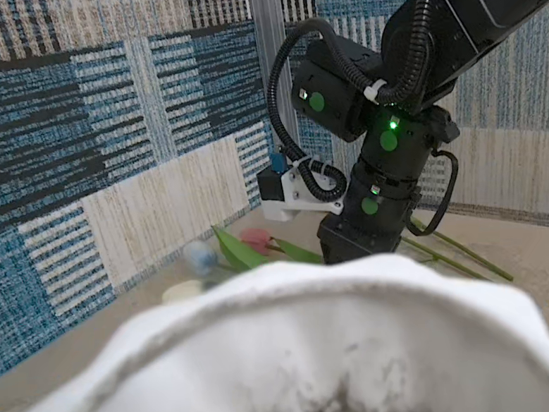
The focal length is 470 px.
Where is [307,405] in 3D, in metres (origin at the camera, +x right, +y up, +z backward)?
(0.006, -0.033, -0.081)

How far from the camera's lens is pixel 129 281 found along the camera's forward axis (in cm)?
64.2

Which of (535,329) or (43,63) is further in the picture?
(43,63)

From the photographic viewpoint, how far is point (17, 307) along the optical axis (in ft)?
1.79

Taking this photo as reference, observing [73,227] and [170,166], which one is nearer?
[73,227]

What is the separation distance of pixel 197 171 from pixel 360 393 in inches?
25.66

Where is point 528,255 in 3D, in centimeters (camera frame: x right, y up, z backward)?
(29.7, -5.3, -51.0)

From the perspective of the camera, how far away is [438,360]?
0.07 metres

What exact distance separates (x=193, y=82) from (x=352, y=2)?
24.7cm

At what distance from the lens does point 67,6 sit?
0.56 metres

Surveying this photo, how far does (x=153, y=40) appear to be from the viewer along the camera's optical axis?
0.65m

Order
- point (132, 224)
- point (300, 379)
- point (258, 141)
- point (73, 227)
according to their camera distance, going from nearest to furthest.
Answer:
1. point (300, 379)
2. point (73, 227)
3. point (132, 224)
4. point (258, 141)

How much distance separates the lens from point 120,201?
628 millimetres

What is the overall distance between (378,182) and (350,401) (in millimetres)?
326

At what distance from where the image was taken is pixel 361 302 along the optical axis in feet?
0.25

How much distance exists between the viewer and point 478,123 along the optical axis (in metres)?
0.63

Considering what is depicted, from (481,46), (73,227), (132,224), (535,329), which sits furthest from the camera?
(132,224)

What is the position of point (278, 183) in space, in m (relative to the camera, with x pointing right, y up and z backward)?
(0.006, 0.019, -0.463)

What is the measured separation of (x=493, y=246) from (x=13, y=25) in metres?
0.55

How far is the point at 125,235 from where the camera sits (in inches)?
25.09

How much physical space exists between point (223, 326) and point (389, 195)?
1.099ft

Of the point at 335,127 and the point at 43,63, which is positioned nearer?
the point at 335,127

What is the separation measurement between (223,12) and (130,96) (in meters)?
0.20
